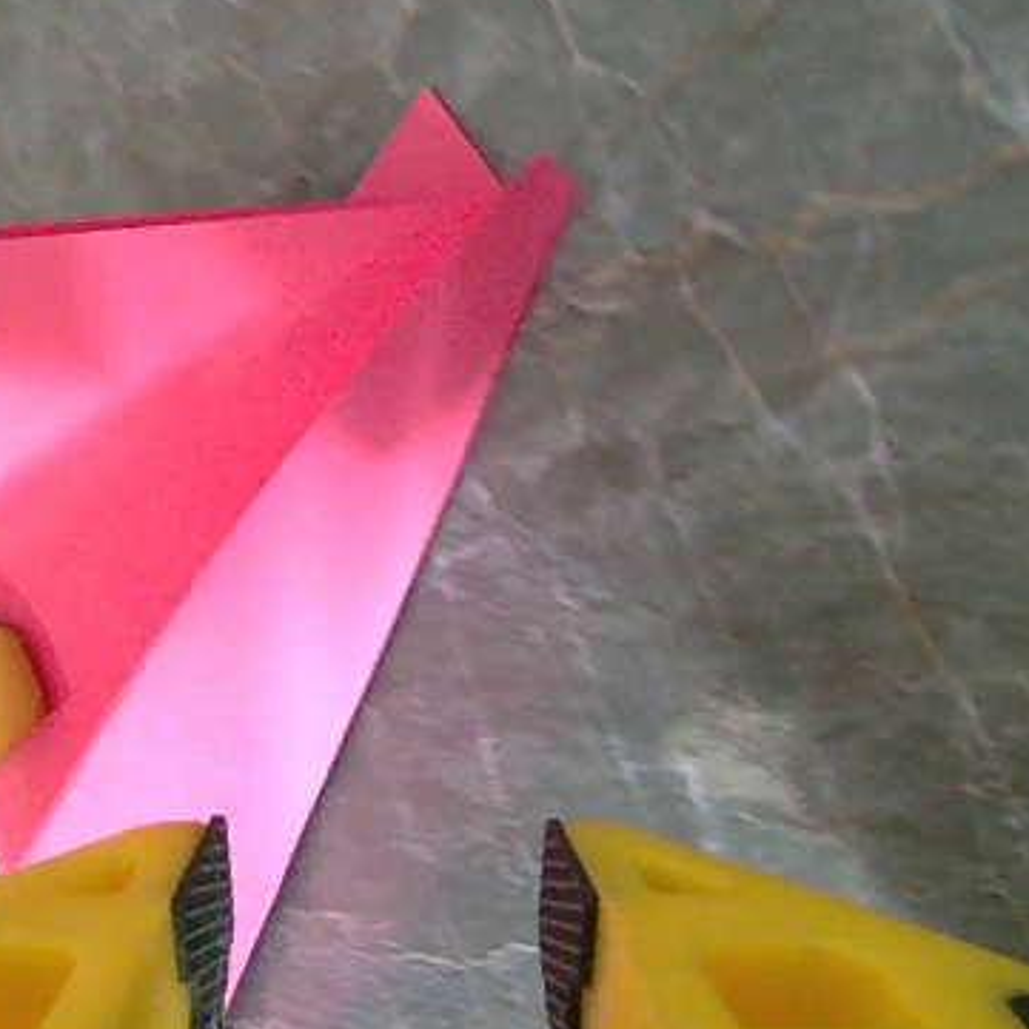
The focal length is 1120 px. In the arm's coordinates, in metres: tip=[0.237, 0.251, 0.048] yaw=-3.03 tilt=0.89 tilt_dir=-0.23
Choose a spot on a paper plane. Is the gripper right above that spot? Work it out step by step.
Paper plane: pixel (175, 380)
Going straight down, the gripper lands at: (617, 766)
Offset right in the image ≈ -0.042 m
Offset up in the image ≈ 0.037 m
Image right, in the arm's axes = (cos(yaw), sin(yaw)) = (cos(-3.03), sin(-3.03)) = (-0.994, -0.111)
Image up, in the arm's axes = (-sin(yaw), cos(yaw)) = (0.111, -0.994)
Move = offset right × image right + offset up × image up = -0.042 × (-0.994, -0.111) + 0.037 × (0.111, -0.994) = (0.046, -0.032) m
New position = tip + move = (0.237, 0.251) + (0.046, -0.032) = (0.283, 0.219) m
Distance to move = √(0.046² + (-0.032)²) = 0.056 m
Lined up (within 0.02 m)? 0.056 ≥ 0.02, so no
